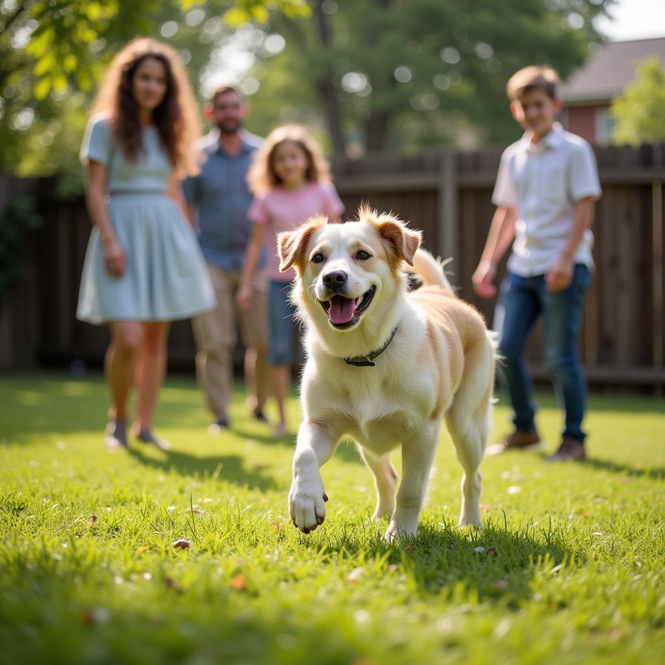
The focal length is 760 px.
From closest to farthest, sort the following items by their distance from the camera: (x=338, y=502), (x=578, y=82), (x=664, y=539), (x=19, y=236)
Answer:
(x=664, y=539)
(x=338, y=502)
(x=19, y=236)
(x=578, y=82)

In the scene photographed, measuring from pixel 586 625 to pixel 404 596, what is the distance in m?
0.51

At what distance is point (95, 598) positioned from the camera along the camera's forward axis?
2.06 m

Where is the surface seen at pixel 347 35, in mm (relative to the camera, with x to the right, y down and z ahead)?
(495, -10074, 25734)

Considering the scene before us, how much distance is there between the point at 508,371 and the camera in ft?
19.5

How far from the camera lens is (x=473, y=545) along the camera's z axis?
2918 millimetres

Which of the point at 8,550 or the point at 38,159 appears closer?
the point at 8,550

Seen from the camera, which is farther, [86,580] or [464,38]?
[464,38]

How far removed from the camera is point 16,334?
39.2 ft

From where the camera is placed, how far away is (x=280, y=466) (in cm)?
496

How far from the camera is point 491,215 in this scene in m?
9.55

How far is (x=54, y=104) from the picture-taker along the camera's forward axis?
1606 cm

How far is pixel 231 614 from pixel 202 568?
0.46 meters

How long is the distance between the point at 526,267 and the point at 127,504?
11.5ft

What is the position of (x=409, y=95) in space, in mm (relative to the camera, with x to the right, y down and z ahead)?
(2349, -7227, 23172)

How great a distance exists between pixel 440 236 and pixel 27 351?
684 cm

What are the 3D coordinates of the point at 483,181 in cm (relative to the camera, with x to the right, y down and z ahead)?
(189, -189, 950)

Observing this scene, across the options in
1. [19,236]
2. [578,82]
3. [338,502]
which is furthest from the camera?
[578,82]

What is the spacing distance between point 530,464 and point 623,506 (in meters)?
1.48

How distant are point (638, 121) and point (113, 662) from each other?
52.7ft

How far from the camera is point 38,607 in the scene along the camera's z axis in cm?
195

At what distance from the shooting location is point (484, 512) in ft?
12.6

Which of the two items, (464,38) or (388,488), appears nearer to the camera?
(388,488)
